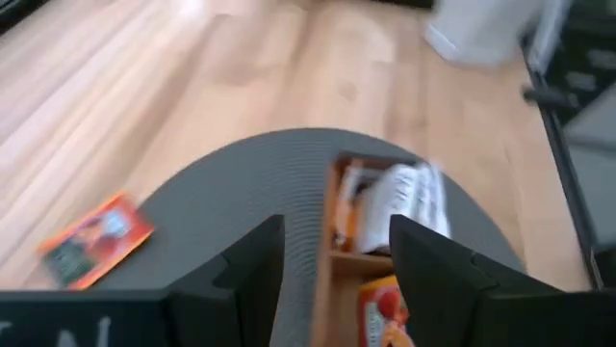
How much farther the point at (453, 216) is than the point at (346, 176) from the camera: 5 centimeters.
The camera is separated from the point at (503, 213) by 31 centimeters.
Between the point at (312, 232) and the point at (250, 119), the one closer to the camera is the point at (312, 232).
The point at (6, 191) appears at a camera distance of 29 centimeters.
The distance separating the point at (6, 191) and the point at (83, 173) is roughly 6 centimeters.
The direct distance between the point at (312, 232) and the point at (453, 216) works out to 14 centimeters.
